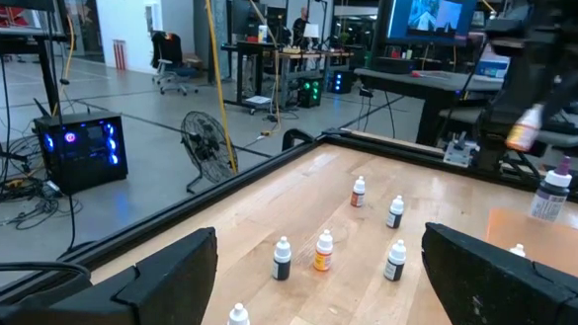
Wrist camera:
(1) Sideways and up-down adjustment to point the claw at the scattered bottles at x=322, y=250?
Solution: Right 0.028 m and down 0.145 m
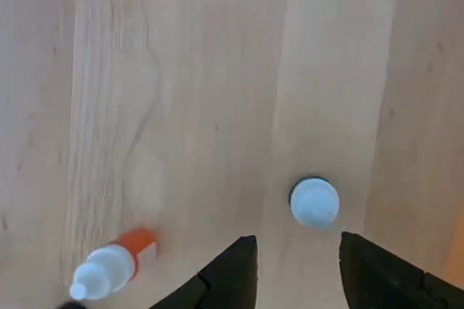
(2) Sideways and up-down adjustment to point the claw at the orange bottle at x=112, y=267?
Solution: Left 0.066 m and down 0.013 m
